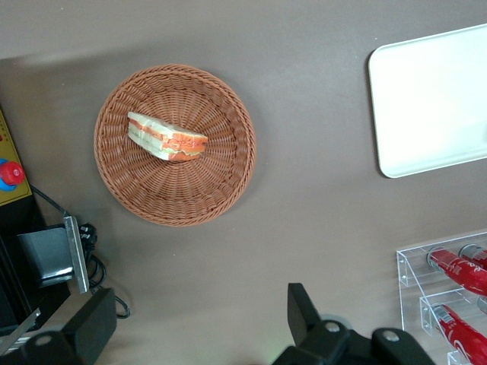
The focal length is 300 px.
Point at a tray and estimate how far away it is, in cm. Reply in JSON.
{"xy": [434, 99], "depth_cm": 59.9}
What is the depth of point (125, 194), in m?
0.56
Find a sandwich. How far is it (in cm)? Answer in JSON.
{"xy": [166, 137], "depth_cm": 46.0}
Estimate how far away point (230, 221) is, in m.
0.63
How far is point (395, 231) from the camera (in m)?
0.66
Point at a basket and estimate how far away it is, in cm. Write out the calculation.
Location: (176, 201)
Opposite edges: (93, 145), (255, 145)
Size in pixels = 255 - 93 = 162 px
Physical size: about 29.0 cm
Distance from the camera = focal length * physical size / size in pixels = 300 * 29.0 / 162 = 53.7 cm
